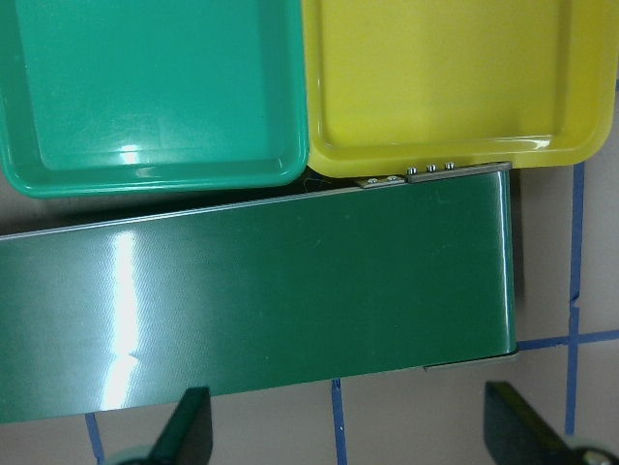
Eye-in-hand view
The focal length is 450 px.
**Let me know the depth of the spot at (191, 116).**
Approximately 38.2 centimetres.

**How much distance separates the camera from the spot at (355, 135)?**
Approximately 39.3 centimetres.

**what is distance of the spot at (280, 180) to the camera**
Approximately 36.7 centimetres.

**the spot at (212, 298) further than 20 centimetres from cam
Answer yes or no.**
Yes.

